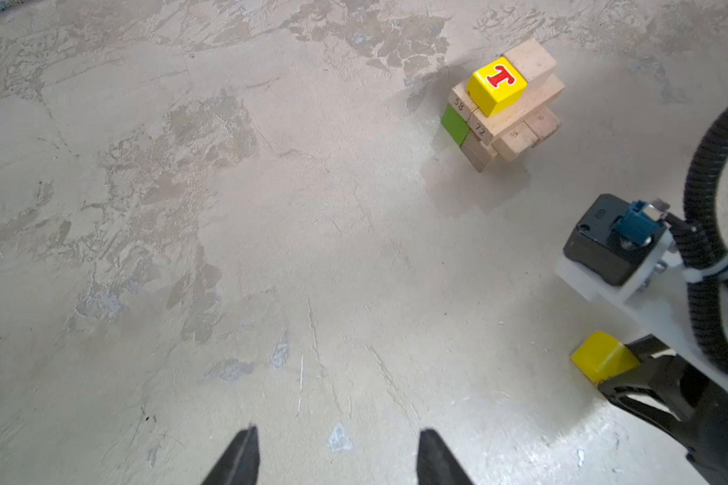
From the wrist cam's point of view, where is the yellow cube at (495, 88) relative to the gripper's aim, horizontally and vertically? Right: 11.8 cm, up: 4.4 cm
Along the gripper's pointing direction, how far is the fingertip plane from the yellow cube at (495, 88)? Roughly 20.7 cm
